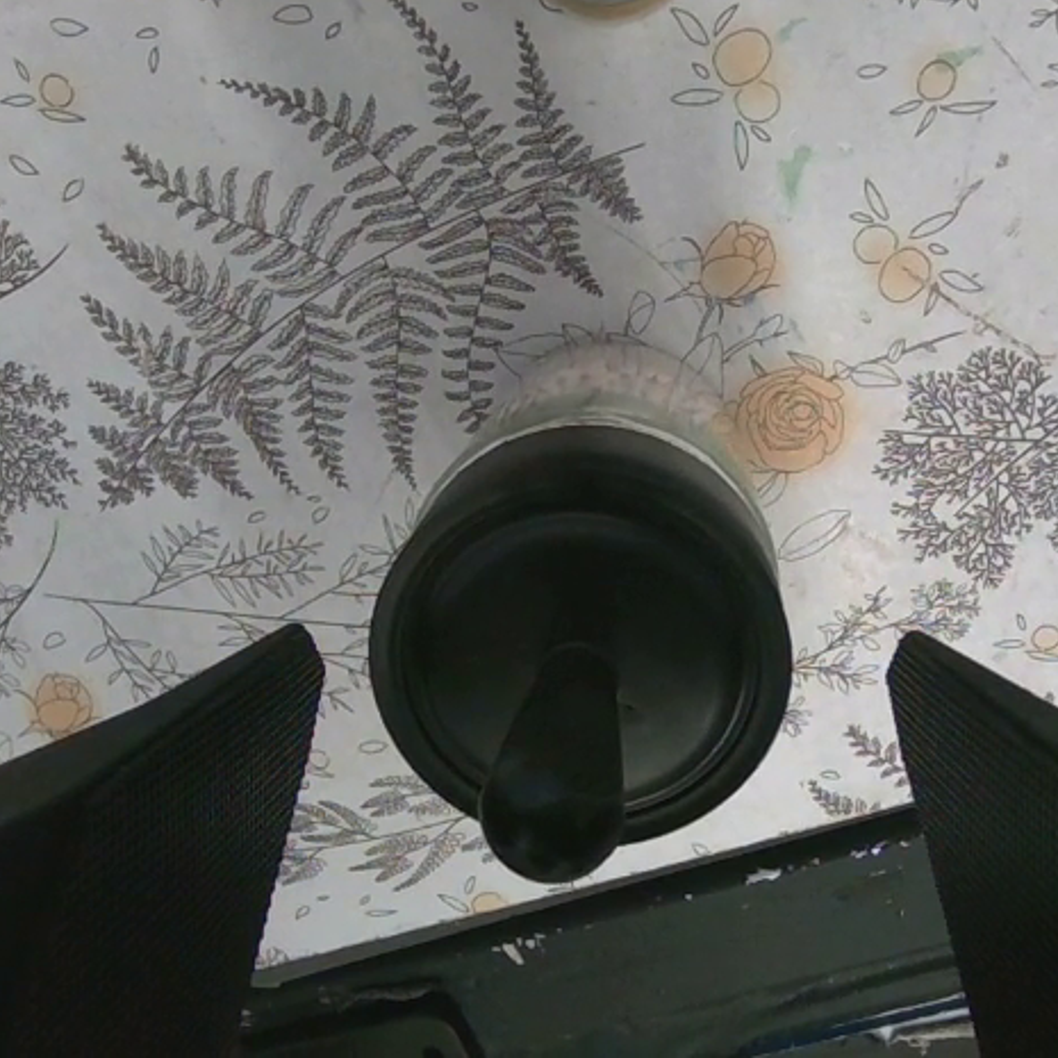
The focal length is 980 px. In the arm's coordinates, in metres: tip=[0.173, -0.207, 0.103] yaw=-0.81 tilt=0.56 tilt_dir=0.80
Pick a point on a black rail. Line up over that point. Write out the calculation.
Black rail: pixel (836, 904)
Going straight down, the gripper lands at: (608, 645)
Gap right in the picture ~ 0.061 m
Gap up in the picture ~ -0.129 m
Picture right, in the arm's axes = (cos(yaw), sin(yaw)) = (cos(-0.81), sin(-0.81)) = (0.689, -0.724)
Picture up, in the arm's axes = (-sin(yaw), cos(yaw)) = (0.724, 0.689)
Move = gap right * picture right + gap up * picture up = 0.061 * (0.689, -0.724) + (-0.129) * (0.724, 0.689) = (-0.051, -0.133) m
Goal = tip + move = (0.173, -0.207) + (-0.051, -0.133) = (0.122, -0.340) m
Length of the move = sqrt((-0.051)**2 + (-0.133)**2) = 0.142 m
Already lined up (within 0.02 m)? 0.142 >= 0.02, so no
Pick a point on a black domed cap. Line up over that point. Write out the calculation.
Black domed cap: pixel (581, 660)
Going straight down, the gripper lands at: (608, 645)
Gap right in the picture ~ -0.004 m
Gap up in the picture ~ 0.005 m
Picture right, in the arm's axes = (cos(yaw), sin(yaw)) = (cos(-0.81), sin(-0.81)) = (0.689, -0.724)
Picture up, in the arm's axes = (-sin(yaw), cos(yaw)) = (0.724, 0.689)
Move = gap right * picture right + gap up * picture up = -0.004 * (0.689, -0.724) + 0.005 * (0.724, 0.689) = (0.001, 0.006) m
Goal = tip + move = (0.173, -0.207) + (0.001, 0.006) = (0.174, -0.201) m
Length of the move = sqrt(0.001**2 + 0.006**2) = 0.006 m
Already lined up (within 0.02 m)? 0.006 < 0.02, so yes
